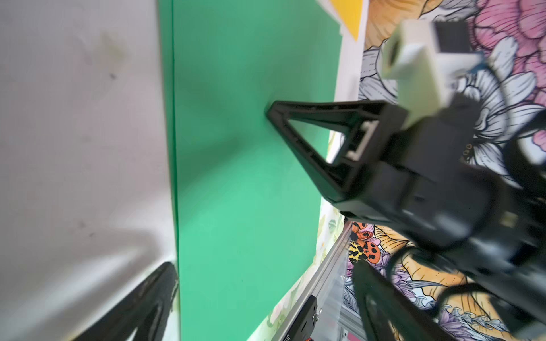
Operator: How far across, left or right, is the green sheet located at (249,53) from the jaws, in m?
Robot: Left by 0.012 m.
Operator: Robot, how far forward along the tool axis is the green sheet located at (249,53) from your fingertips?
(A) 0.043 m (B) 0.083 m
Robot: B
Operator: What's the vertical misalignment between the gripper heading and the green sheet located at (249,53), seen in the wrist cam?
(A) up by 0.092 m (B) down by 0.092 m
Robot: A
